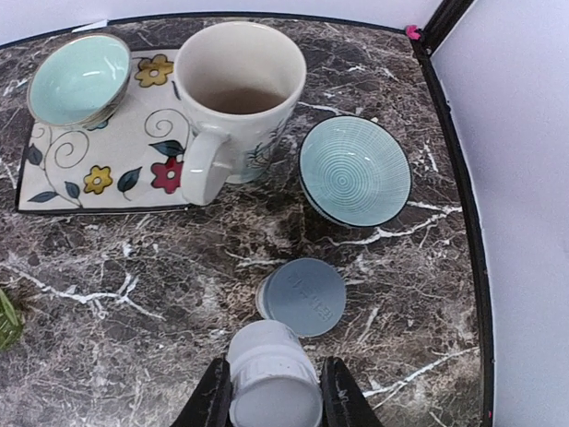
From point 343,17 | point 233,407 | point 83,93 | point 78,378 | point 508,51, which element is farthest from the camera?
point 343,17

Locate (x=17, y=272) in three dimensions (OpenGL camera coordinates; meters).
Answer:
(-0.288, -0.064, -0.253)

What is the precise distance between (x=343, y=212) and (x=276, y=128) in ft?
0.384

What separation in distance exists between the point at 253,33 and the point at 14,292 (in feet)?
1.149

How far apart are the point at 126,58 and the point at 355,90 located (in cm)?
27.4

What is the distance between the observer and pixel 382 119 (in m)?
0.373

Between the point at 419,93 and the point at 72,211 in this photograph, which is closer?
the point at 72,211

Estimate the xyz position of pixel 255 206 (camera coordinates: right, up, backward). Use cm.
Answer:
(-2.9, 0.7, -31.7)

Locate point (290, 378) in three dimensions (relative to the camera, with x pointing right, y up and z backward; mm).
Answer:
(2, -48, -84)

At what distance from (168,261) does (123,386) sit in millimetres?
136

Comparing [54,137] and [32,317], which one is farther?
[54,137]

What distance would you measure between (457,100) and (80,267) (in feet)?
1.868

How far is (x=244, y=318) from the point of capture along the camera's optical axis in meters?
0.286

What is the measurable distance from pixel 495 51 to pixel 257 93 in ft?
1.186

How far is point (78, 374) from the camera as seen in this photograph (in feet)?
0.788

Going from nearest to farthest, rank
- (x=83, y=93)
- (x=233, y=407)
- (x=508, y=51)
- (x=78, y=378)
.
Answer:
1. (x=233, y=407)
2. (x=78, y=378)
3. (x=83, y=93)
4. (x=508, y=51)

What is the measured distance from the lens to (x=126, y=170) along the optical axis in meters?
0.295

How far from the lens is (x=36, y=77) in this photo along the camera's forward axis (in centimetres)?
24.1

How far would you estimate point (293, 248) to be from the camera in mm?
312

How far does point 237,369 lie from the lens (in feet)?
0.304

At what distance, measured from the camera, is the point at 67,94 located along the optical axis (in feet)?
0.891

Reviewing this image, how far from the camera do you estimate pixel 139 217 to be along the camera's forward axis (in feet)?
0.966

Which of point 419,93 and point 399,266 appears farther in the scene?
point 419,93
